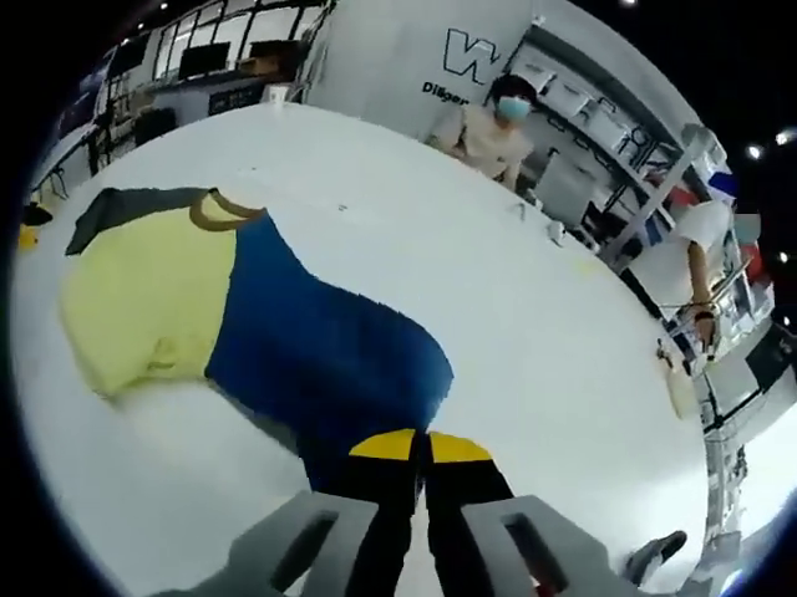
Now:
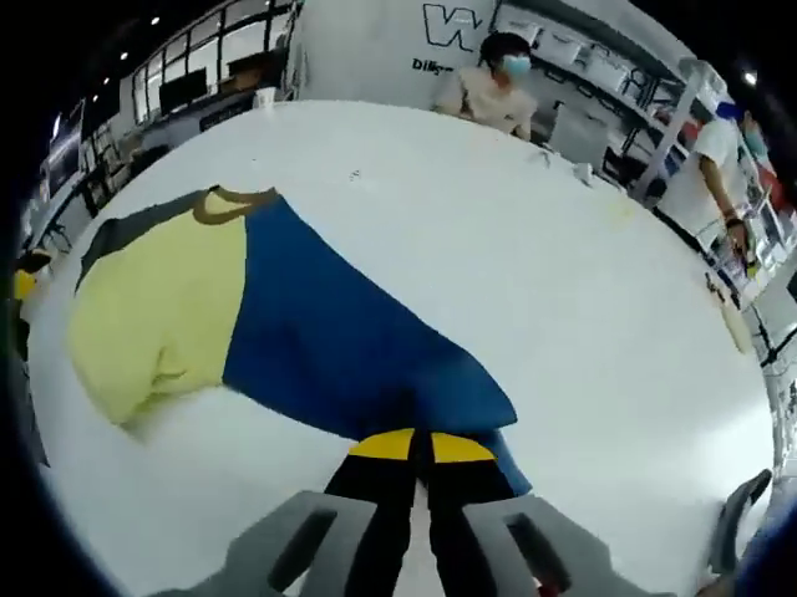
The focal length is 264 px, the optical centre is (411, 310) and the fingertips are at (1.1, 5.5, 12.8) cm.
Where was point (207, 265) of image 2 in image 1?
[197, 270]
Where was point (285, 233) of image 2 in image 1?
[270, 254]
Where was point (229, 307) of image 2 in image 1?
[215, 312]
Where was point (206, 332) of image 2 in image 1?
[193, 333]
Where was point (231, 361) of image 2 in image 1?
[214, 360]
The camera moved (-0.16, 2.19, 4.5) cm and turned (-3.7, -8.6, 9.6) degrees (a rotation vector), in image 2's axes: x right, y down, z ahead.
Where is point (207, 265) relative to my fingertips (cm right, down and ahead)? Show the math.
Same point in image 1: (197, 270)
Lens distortion: too large to triangulate
Depth by eye ≈ 19.4 cm
Right of the camera ≈ -19.6 cm
Down from the camera ≈ -4.3 cm
Offset = (right, down, depth) − fingertips = (-19.6, -4.3, 19.4) − (1.1, 5.5, 12.8) = (-20.7, -9.8, 6.6) cm
Would closing now pinch that exact spot? no
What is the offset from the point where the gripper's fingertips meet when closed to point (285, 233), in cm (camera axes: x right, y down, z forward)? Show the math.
Same point in image 1: (270, 254)
Lens distortion: too large to triangulate
Depth by eye ≈ 23.1 cm
Right of the camera ≈ -12.4 cm
Down from the camera ≈ -7.7 cm
Offset = (right, down, depth) − fingertips = (-12.4, -7.7, 23.1) − (1.1, 5.5, 12.8) = (-13.5, -13.2, 10.3) cm
Would closing now pinch that exact spot? no
